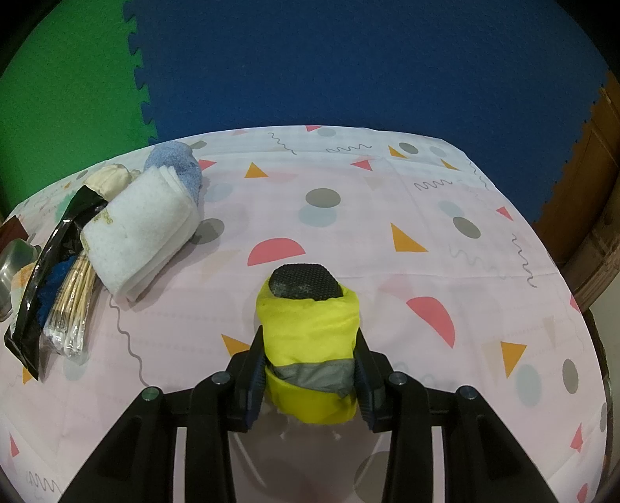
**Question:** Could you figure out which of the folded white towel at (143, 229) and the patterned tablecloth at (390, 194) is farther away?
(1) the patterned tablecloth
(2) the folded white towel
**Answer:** 1

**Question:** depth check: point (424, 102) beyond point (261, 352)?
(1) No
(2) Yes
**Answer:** 2

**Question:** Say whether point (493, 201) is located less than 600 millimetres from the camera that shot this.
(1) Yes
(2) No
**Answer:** 1

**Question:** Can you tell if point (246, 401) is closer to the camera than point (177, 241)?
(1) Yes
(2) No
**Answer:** 1

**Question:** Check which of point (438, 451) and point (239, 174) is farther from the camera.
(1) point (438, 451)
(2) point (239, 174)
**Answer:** 2

